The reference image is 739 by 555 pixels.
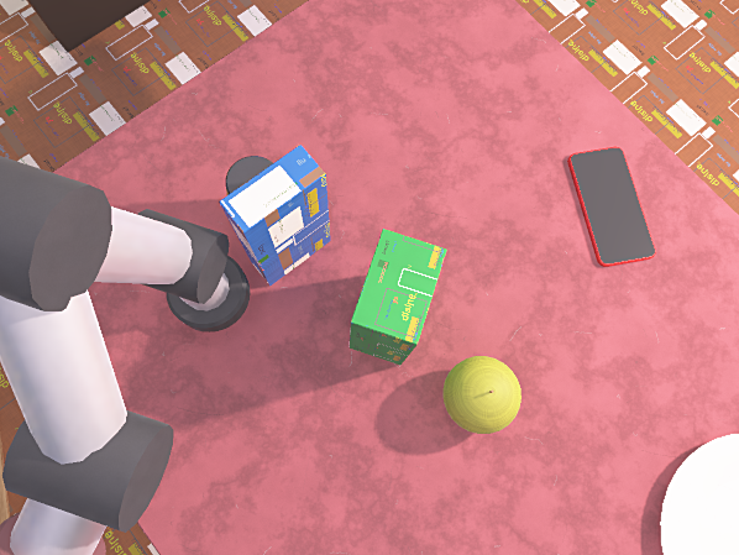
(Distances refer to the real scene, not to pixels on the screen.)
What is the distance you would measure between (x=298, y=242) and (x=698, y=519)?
21.24 inches

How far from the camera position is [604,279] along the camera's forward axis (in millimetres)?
725

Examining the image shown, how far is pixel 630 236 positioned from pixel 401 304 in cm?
36.2

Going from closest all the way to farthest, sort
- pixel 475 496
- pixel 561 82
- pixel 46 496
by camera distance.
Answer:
pixel 46 496, pixel 475 496, pixel 561 82

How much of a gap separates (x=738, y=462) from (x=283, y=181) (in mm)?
592

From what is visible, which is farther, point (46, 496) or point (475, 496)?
point (475, 496)

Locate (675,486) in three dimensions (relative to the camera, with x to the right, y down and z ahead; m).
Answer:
(0.338, 0.231, 0.650)

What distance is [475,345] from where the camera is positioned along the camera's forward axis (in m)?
0.70

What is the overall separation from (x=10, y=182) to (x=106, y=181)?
482 mm

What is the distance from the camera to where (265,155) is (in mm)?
750

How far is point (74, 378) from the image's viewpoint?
328mm

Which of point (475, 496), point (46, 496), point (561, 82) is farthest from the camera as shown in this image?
point (561, 82)

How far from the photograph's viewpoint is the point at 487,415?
60.6 centimetres

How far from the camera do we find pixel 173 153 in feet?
2.44

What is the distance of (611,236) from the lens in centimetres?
73.2

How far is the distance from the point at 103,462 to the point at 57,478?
28 mm

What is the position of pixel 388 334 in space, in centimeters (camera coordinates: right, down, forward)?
(1.7, 5.2, 53.2)

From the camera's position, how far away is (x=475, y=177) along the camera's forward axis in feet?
2.47

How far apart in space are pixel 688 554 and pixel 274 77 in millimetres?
752

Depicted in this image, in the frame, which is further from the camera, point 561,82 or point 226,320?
point 561,82

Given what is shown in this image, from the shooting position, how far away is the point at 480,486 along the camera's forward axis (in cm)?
65.6

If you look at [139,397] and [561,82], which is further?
[561,82]

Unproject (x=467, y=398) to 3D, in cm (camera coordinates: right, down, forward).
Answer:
(10.2, 12.6, 61.0)
